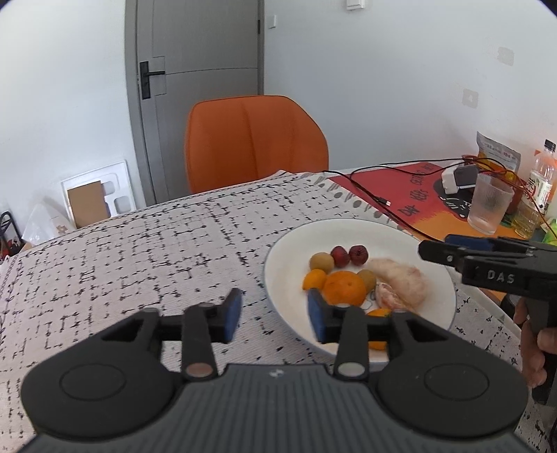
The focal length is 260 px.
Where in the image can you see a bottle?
[541, 181]

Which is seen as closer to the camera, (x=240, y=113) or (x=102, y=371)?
(x=102, y=371)

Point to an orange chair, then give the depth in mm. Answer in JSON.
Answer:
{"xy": [254, 139], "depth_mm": 775}

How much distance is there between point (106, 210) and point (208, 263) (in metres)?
1.454

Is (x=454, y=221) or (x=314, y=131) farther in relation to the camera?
(x=314, y=131)

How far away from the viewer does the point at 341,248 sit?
29.3cm

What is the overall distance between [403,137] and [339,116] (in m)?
0.367

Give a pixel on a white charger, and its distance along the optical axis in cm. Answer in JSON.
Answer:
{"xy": [460, 178], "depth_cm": 49.7}

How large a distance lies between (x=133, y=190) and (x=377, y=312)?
5.441 ft

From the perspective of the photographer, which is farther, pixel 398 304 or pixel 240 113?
pixel 240 113

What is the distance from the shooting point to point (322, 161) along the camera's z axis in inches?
32.25

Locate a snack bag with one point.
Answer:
[498, 153]

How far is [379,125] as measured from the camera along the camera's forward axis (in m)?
0.906

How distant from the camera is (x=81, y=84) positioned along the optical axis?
0.977m

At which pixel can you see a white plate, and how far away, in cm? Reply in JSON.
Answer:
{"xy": [439, 275], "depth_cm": 24.5}

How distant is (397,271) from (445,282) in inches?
2.27

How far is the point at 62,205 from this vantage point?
4.022ft

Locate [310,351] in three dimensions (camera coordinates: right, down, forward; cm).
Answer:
(3.0, 10.7, 21.5)

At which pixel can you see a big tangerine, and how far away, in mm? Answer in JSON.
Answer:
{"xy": [345, 286], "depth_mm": 231}

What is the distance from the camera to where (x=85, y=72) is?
950 millimetres

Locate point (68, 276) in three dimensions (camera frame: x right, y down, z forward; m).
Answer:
(-0.293, 0.061, 0.275)

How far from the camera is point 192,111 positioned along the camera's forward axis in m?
0.634

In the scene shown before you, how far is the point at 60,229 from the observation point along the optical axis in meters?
1.099
